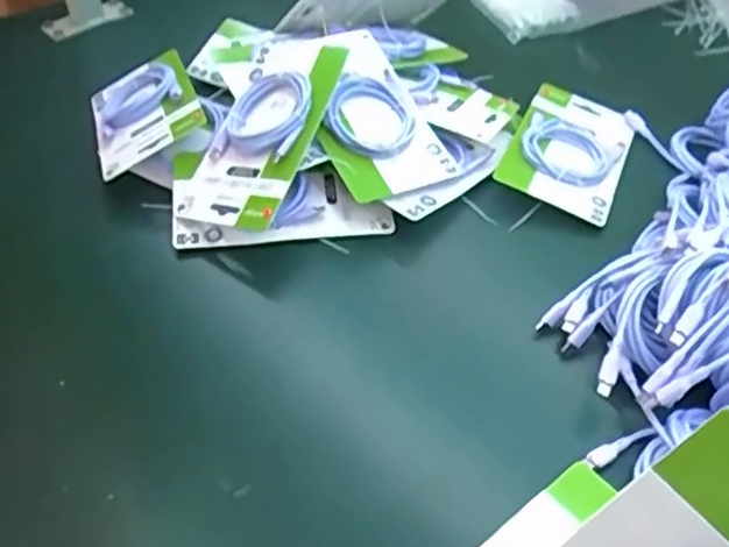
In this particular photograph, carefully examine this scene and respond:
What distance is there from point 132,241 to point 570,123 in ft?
1.328

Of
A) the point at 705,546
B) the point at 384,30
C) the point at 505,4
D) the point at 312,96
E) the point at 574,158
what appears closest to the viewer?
the point at 705,546

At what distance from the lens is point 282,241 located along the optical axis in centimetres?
58.3

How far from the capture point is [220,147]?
0.589 meters

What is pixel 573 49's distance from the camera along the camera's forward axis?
79.1cm

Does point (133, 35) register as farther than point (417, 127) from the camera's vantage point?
Yes

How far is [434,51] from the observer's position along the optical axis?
2.239 ft

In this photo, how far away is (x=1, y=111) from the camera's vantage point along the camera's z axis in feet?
3.207

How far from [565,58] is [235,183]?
0.419m

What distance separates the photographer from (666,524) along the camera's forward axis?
0.221 meters

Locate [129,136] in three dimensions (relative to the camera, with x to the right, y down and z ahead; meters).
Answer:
(-0.205, -0.119, 0.626)

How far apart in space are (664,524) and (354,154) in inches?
16.13

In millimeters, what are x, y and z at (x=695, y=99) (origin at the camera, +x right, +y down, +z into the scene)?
(352, -185, 764)

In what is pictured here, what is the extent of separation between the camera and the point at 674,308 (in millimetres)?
454

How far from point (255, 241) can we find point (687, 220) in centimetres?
32.9

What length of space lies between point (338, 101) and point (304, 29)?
146 millimetres

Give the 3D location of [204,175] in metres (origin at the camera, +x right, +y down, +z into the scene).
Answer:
(-0.131, -0.081, 0.590)

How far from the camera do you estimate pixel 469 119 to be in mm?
638

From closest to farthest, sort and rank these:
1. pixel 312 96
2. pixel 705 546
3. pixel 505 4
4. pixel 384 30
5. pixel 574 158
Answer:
1. pixel 705 546
2. pixel 312 96
3. pixel 574 158
4. pixel 384 30
5. pixel 505 4

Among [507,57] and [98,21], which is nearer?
[507,57]

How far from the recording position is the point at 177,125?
0.608 metres

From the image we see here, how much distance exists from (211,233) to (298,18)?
24.2cm
